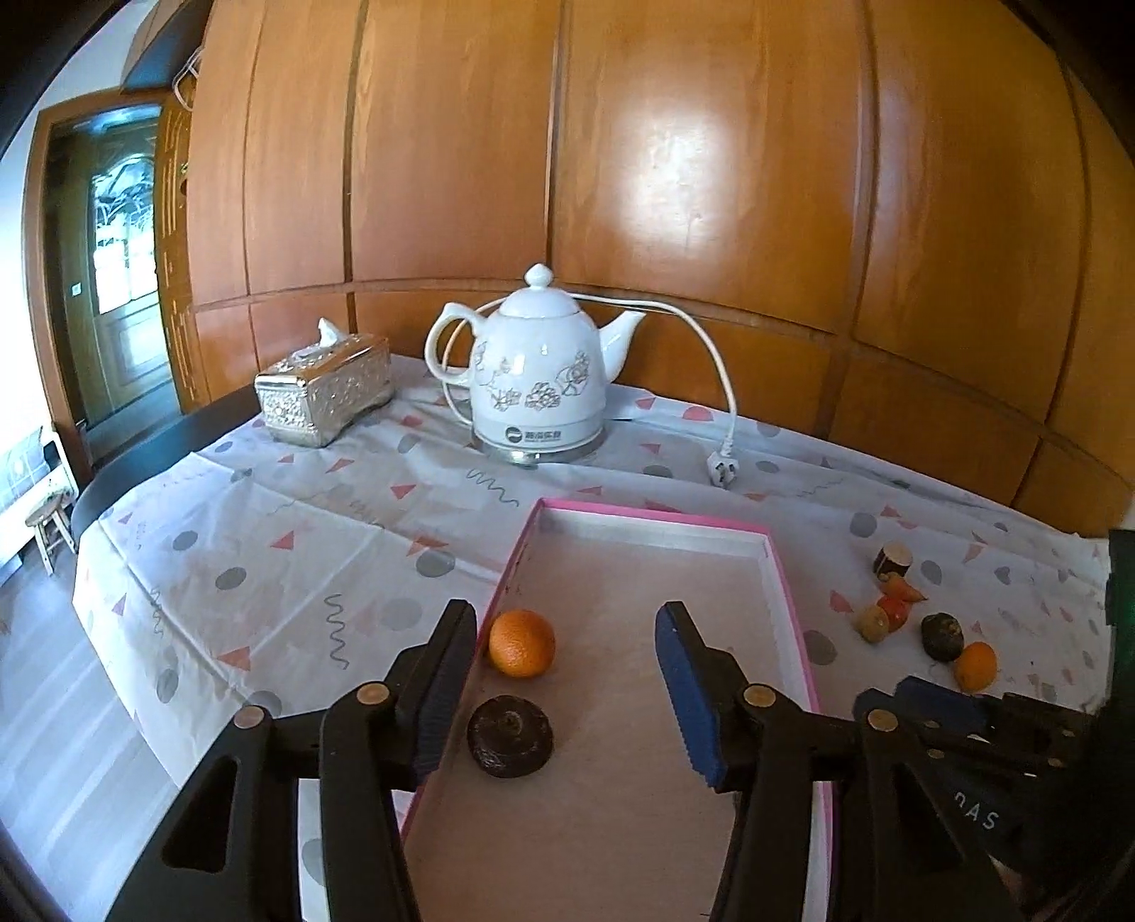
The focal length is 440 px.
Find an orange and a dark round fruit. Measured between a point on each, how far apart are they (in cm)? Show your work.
Orange: at (522, 642), depth ≈ 22.1 cm
Dark round fruit: at (510, 731), depth ≈ 18.6 cm
Offset in the image plane ≈ 3.6 cm
Depth offset = 22.1 - 18.6 = 3.5 cm
Distance = sqrt(offset in the image plane^2 + depth offset^2) = sqrt(3.6^2 + 3.5^2) = 5.0 cm
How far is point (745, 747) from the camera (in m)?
0.063
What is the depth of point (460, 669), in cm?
9.9
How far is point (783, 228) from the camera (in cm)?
39.2
